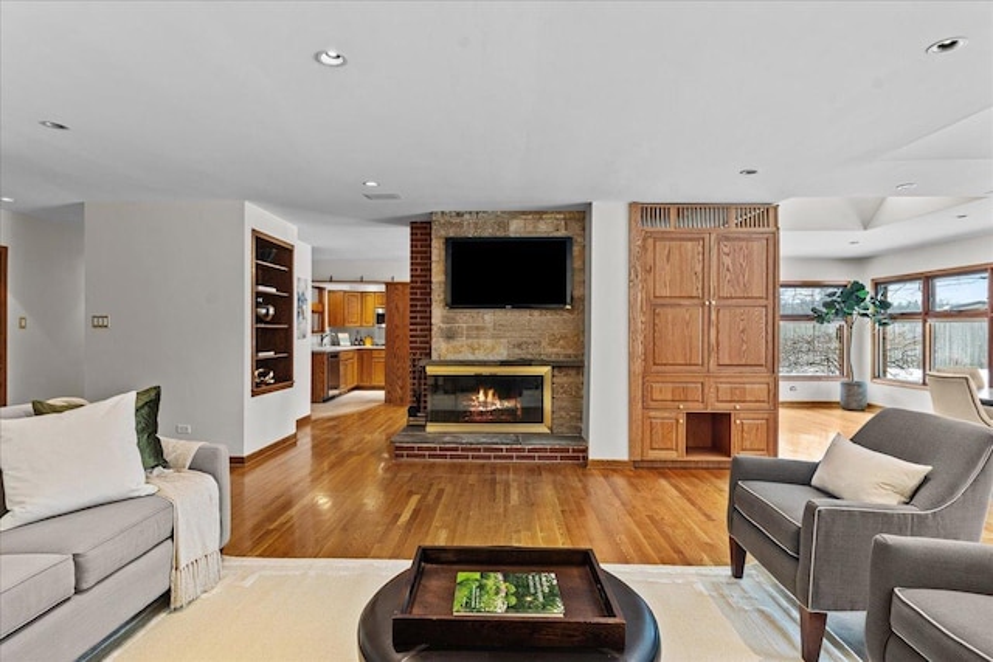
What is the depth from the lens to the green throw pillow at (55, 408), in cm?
241.8
